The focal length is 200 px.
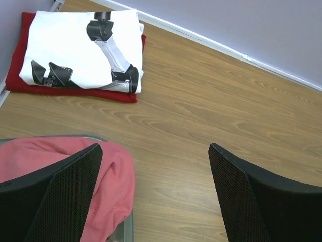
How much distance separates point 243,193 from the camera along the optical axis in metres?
0.09

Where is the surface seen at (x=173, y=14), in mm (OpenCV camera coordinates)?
(33, -328, 592)

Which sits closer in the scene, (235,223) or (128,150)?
(235,223)

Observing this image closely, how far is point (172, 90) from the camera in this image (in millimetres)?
531

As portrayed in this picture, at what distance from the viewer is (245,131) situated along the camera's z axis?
551 mm

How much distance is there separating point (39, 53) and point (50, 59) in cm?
2.3

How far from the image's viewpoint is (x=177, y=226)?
41.5cm

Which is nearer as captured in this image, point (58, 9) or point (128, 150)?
point (128, 150)

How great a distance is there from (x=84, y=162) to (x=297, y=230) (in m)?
0.11

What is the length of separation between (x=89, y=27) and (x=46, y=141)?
0.29 meters

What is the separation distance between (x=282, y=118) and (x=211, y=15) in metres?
0.38

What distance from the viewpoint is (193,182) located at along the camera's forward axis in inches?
18.05

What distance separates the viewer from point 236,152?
0.52 meters

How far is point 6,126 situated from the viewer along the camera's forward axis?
0.39 meters

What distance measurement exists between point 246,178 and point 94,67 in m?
0.41

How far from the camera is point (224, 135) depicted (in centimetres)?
52.7

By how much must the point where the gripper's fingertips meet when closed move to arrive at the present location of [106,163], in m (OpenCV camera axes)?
(-0.081, 0.044, 0.155)

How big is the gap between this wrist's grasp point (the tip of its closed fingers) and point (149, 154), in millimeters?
308

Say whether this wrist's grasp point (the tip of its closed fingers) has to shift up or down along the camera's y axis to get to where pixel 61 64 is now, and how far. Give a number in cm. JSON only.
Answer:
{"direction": "up", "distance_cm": 13.9}

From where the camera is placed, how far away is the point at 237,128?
0.55 meters

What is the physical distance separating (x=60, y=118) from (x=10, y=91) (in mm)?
119

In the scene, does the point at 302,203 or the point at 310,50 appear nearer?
the point at 302,203

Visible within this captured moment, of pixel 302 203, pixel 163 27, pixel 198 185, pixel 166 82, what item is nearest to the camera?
pixel 302 203

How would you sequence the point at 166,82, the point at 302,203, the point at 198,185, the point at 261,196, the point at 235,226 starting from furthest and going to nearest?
the point at 166,82
the point at 198,185
the point at 235,226
the point at 261,196
the point at 302,203

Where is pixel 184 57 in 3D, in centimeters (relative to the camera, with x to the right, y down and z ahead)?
(6.5, -19.6, 58.3)

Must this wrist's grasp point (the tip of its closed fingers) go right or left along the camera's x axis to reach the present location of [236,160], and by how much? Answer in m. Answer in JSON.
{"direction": "right", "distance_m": 0.046}

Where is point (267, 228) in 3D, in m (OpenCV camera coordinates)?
(0.037, 0.037, 0.069)
